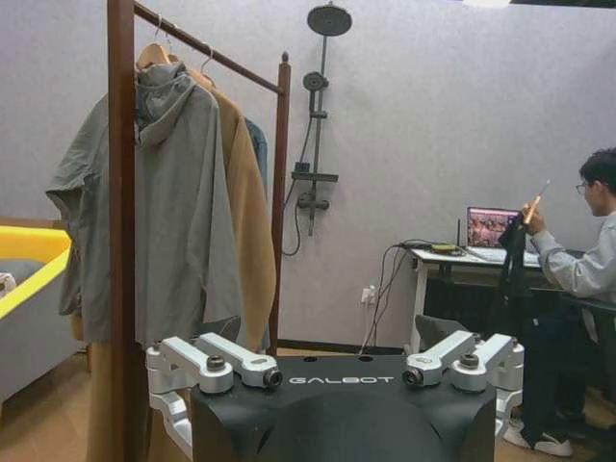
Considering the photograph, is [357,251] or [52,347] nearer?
[52,347]

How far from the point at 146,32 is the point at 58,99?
678 millimetres

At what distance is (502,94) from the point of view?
2217 mm

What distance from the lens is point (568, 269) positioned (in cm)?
136.9

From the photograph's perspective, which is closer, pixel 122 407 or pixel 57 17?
pixel 122 407

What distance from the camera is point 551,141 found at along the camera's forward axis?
224.1 centimetres

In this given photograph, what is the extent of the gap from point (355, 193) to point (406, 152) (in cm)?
38.8

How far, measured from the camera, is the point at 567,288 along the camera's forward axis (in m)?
1.376

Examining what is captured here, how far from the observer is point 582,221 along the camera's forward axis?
2292 mm

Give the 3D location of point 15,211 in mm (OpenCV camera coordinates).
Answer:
(-1688, -141, 2170)

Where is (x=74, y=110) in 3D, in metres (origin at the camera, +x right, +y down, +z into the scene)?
(-1.484, -0.792, 2.385)

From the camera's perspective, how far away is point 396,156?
2277mm

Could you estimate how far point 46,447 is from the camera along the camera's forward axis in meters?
1.379

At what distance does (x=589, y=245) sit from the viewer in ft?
7.512

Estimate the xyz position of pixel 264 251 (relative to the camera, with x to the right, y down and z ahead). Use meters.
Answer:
(-0.104, 0.036, 0.872)

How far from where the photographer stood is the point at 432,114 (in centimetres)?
224.1

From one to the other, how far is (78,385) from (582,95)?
3121 mm

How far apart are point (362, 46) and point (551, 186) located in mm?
1374

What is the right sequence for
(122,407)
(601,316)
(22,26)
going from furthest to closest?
(22,26) > (601,316) > (122,407)

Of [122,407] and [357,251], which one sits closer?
[122,407]

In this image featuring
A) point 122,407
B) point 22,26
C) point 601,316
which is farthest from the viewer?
point 22,26

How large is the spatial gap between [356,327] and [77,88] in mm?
2316

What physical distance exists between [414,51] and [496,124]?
64.4cm
